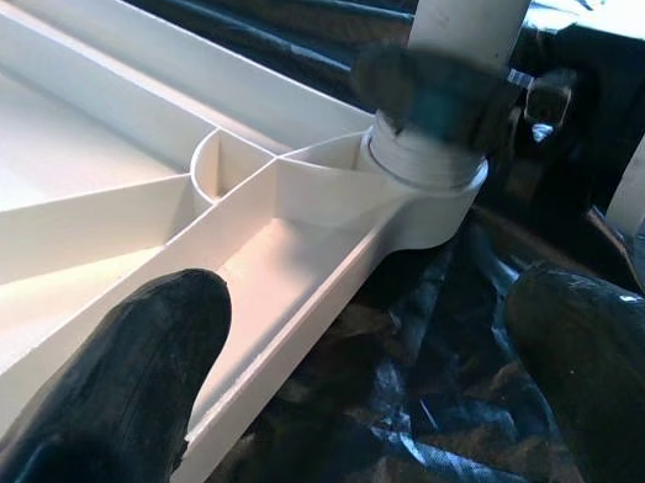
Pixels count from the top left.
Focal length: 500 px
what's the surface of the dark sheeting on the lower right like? shiny and wrinkled
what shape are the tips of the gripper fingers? the tips are rounded.
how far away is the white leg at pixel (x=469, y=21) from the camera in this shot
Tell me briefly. Roughly 15.7 cm from the viewpoint.
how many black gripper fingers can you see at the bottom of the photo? there are two gripper fingers.
